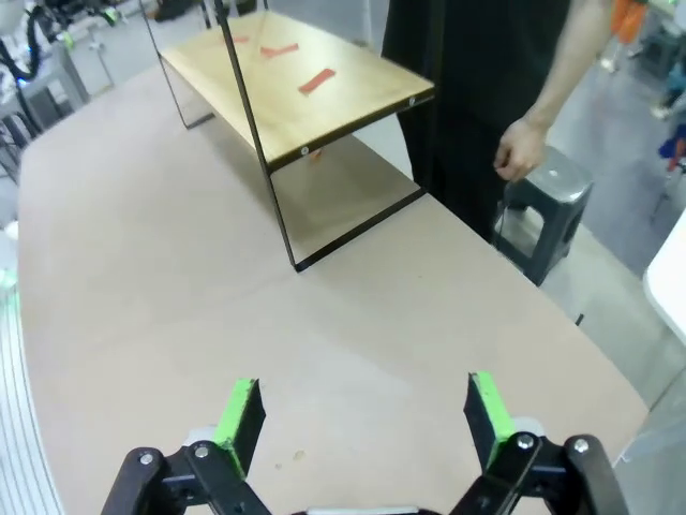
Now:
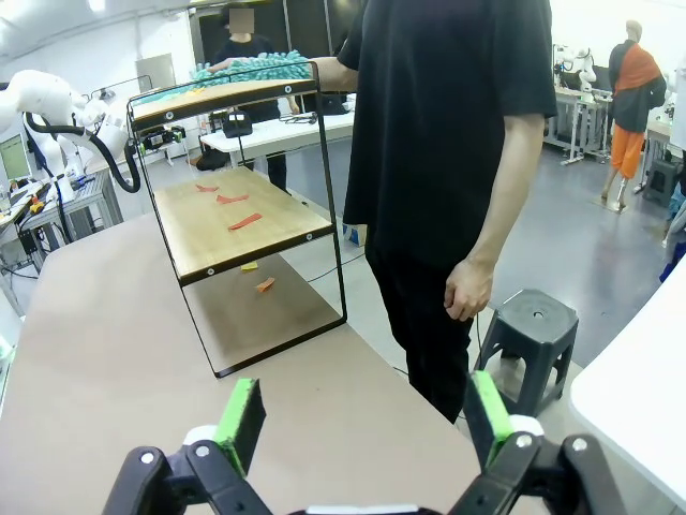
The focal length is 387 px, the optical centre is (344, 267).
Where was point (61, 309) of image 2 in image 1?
[59, 215]
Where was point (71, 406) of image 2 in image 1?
[114, 341]
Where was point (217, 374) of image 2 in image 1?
[296, 267]
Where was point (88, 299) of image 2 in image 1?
[90, 195]
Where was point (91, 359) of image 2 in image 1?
[121, 273]
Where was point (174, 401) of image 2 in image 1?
[251, 310]
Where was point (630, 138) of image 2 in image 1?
[631, 7]
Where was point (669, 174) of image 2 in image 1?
[666, 49]
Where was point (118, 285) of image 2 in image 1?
[124, 170]
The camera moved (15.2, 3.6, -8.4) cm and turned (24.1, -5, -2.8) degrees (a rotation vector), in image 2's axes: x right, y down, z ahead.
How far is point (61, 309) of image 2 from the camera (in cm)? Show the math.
In image 1: (59, 215)
Lens distortion: too large to triangulate
Depth ~ 67.4 cm
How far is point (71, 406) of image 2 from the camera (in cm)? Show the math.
In image 1: (114, 341)
Lens distortion: too large to triangulate
Depth ~ 45.0 cm
